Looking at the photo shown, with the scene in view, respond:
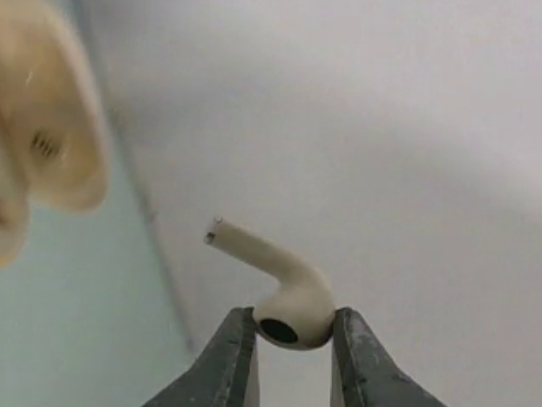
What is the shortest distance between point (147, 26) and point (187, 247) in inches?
7.59

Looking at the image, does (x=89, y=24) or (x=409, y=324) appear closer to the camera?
(x=409, y=324)

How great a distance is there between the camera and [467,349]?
22.80 inches

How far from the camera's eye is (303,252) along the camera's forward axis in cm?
61.9

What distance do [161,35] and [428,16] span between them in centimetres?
22.2

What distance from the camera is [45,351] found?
20.46 inches

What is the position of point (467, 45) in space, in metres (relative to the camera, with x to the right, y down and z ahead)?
(0.139, -0.111, 0.517)

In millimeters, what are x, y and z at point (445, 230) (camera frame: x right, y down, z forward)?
(135, 21, 562)

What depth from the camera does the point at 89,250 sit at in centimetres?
57.8

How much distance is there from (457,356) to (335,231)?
14.1cm

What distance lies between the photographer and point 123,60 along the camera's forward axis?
63.8 centimetres

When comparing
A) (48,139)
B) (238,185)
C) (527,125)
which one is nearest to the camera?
(48,139)

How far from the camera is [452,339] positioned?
58.2 centimetres

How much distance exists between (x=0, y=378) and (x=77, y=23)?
29.6 centimetres

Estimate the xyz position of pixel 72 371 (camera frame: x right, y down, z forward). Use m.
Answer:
(-0.145, 0.124, 0.539)

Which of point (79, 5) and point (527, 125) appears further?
point (79, 5)

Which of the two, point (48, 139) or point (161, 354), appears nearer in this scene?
point (48, 139)

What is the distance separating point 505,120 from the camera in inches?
20.49

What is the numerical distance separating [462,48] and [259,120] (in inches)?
6.75

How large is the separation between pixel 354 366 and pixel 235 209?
0.530 meters

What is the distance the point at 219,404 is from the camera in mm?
93

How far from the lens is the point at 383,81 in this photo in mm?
550

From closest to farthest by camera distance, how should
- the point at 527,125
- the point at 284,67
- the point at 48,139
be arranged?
the point at 48,139 < the point at 527,125 < the point at 284,67
